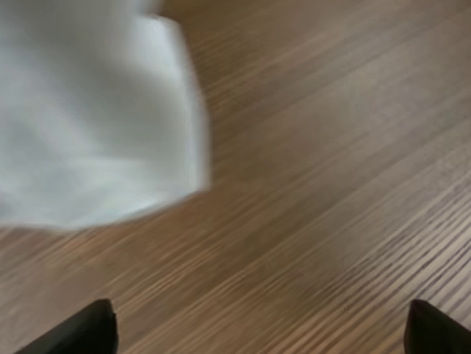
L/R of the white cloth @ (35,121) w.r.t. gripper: left
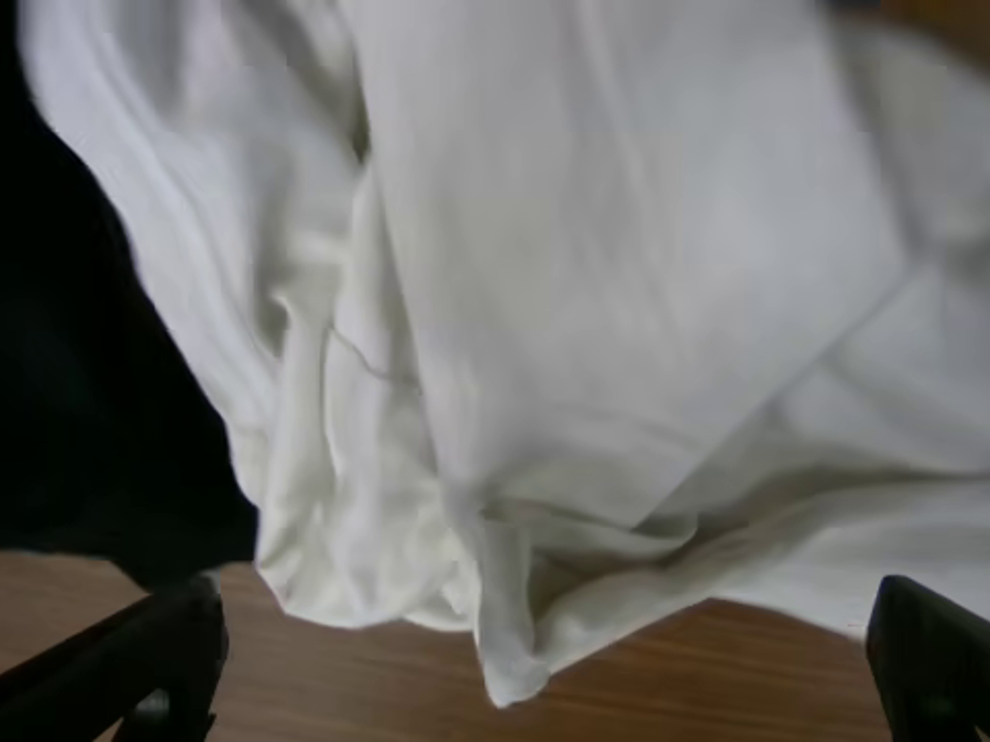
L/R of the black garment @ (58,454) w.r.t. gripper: left
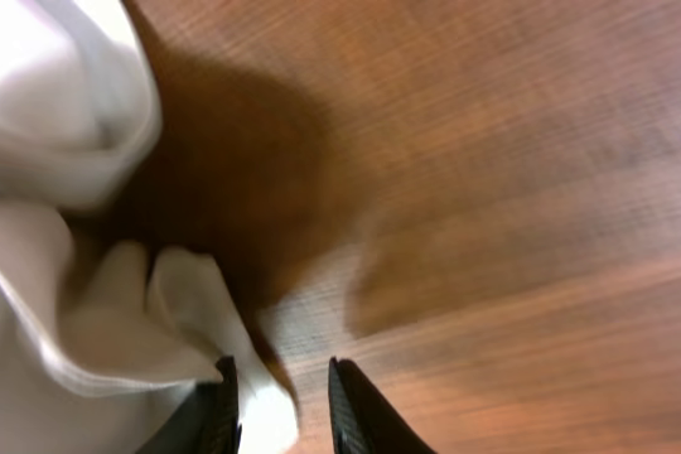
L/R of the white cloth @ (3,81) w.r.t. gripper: left
